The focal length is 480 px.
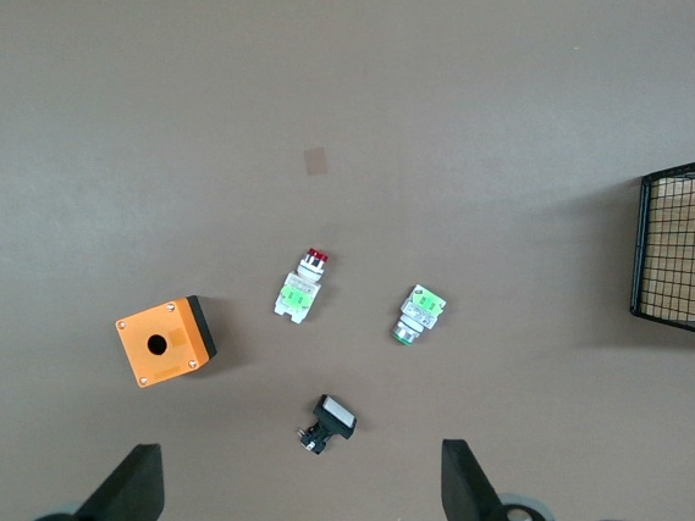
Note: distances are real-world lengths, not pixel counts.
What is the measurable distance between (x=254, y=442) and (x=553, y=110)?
0.511 meters

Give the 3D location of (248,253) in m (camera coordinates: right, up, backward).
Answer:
(-0.114, 0.008, -0.545)

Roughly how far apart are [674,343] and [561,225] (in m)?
0.186

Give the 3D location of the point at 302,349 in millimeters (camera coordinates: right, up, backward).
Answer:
(-53, -104, -548)

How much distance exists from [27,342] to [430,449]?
500 millimetres

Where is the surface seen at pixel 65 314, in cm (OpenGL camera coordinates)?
(-33.8, -6.4, -55.3)

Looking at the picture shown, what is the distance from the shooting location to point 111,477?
0.402ft

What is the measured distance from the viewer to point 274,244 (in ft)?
1.783

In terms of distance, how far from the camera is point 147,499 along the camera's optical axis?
0.134m

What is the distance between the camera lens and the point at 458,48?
1.736ft

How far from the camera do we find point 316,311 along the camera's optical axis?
546 mm

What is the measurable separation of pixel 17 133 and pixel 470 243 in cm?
54.2

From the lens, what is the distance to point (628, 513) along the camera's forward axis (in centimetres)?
54.6

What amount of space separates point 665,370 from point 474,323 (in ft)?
0.726

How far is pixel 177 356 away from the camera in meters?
0.489

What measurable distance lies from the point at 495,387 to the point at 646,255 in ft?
0.729

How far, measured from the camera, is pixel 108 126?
542mm

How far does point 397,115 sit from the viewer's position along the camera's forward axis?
1.752 feet
